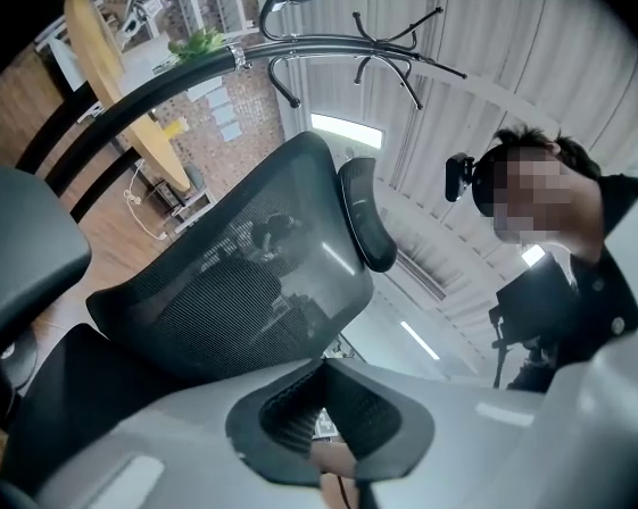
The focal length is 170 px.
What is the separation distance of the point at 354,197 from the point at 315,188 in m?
0.12

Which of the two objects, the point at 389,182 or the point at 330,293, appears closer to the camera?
the point at 330,293

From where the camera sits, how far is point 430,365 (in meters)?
3.17

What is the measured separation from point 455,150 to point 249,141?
9.413ft

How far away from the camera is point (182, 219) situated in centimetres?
233.8

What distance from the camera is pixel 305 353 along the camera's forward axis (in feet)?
1.23

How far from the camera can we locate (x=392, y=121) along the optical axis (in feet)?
5.72

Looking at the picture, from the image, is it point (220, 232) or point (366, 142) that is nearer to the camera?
point (220, 232)

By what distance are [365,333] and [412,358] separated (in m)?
1.32

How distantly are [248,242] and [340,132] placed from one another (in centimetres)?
214.1

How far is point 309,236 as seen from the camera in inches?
13.92

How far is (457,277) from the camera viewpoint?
217.3 centimetres

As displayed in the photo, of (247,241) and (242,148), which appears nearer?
(247,241)

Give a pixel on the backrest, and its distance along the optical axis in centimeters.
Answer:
[235, 294], 25.1 centimeters

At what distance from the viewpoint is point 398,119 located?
5.511 feet

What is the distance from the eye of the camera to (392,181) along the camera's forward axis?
2.33m

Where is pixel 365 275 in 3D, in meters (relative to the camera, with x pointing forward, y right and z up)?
(0.524, 0.147, -0.065)

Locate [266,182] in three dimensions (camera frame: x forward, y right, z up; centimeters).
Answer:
(26.2, -8.4, 11.7)
